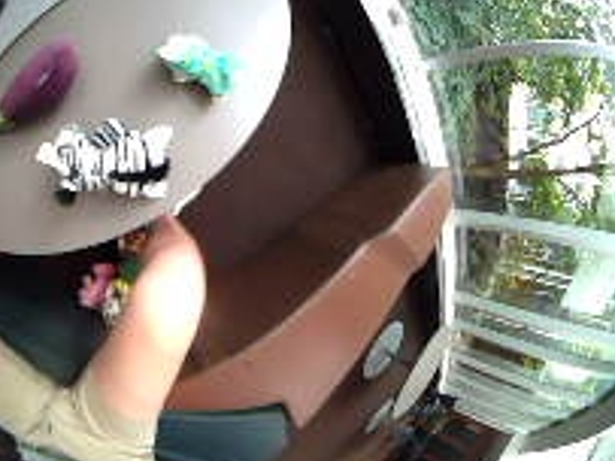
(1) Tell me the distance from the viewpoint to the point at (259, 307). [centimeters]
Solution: About 68.0cm.
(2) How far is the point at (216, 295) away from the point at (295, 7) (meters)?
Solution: About 1.500m.
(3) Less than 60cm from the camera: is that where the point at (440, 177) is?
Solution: No.
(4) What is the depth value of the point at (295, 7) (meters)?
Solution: About 0.897m.
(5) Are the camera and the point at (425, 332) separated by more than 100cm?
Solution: Yes.
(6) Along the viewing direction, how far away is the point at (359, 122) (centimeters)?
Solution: About 127.2cm.
